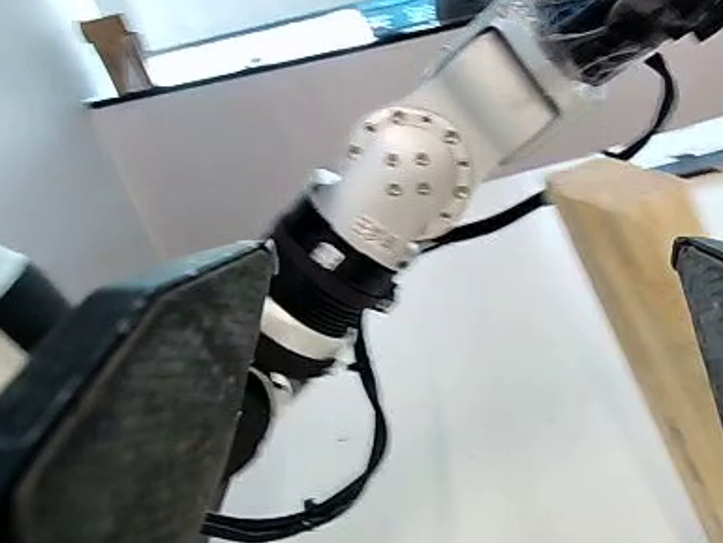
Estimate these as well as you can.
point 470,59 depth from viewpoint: 230 mm
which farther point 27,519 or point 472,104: point 472,104
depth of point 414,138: 238 mm
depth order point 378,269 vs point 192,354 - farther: point 378,269
